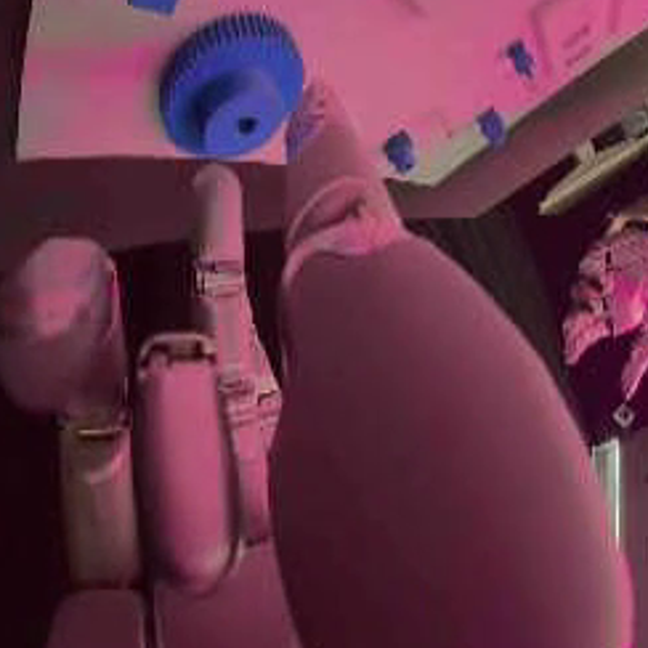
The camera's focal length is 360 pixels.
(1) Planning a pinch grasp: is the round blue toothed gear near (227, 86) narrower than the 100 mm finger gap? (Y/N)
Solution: Y
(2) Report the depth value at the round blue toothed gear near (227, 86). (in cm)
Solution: approximately 11.9 cm
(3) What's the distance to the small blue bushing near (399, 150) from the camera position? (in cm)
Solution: approximately 24.8 cm
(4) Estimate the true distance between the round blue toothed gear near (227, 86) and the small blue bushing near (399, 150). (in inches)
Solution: approximately 6.2 in
